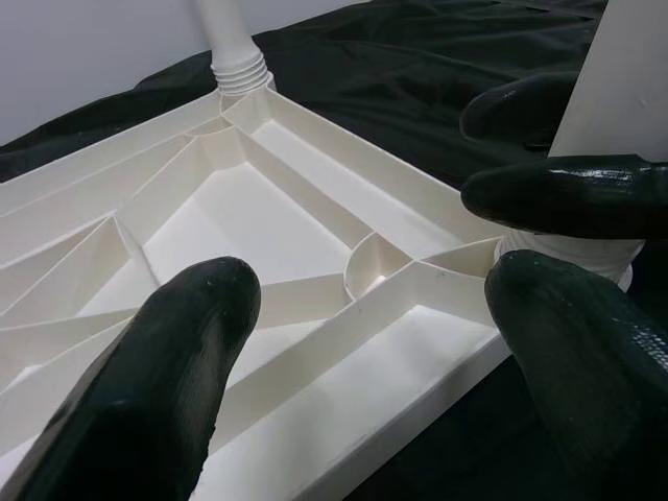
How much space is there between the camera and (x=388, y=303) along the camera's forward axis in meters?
0.197

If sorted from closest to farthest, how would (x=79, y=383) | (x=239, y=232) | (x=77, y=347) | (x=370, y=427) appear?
(x=79, y=383)
(x=370, y=427)
(x=77, y=347)
(x=239, y=232)

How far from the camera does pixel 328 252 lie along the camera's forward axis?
25.5 cm

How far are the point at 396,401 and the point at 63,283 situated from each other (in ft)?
0.693

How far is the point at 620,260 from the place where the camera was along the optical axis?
143 mm

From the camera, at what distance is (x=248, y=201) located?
308mm

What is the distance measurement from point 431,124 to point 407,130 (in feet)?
0.067

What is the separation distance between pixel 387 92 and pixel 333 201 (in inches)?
6.96

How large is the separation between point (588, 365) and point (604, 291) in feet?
0.043

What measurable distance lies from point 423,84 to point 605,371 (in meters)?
0.369

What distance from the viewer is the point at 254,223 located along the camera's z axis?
29.0cm

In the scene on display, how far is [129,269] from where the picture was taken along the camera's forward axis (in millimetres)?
270

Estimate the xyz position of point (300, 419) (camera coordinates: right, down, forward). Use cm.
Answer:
(-1.5, 7.1, 17.6)

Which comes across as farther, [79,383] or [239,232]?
[239,232]

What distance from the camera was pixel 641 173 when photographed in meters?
0.111

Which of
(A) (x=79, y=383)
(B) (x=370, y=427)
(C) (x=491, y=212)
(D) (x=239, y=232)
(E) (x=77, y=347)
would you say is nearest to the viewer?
(A) (x=79, y=383)

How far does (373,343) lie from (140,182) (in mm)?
242

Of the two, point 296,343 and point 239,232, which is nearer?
point 296,343

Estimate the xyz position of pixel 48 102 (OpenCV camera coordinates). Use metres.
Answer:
(-0.321, -0.161, 0.471)

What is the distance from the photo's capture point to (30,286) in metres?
0.259

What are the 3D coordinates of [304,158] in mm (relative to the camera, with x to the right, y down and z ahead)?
(-25, -67, 321)

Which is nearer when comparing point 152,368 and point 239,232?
point 152,368

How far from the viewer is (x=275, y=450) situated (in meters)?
0.168
